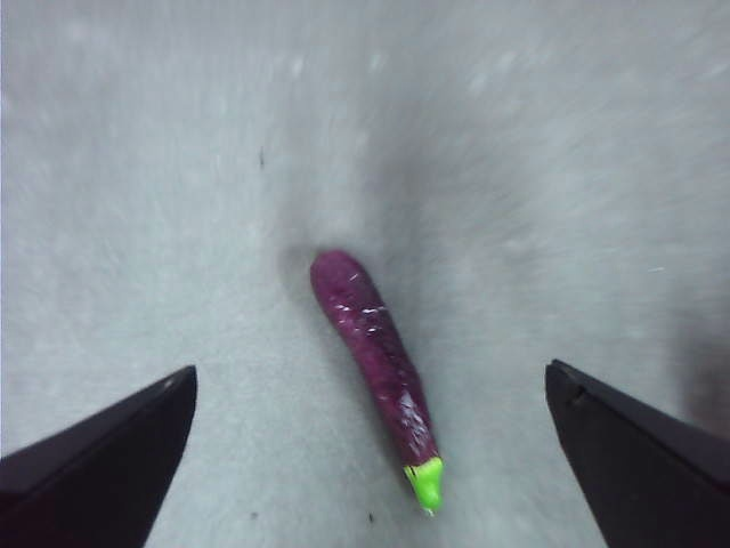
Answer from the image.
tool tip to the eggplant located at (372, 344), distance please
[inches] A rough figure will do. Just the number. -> 7
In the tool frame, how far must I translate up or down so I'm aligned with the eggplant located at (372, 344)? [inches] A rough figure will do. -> down: 3
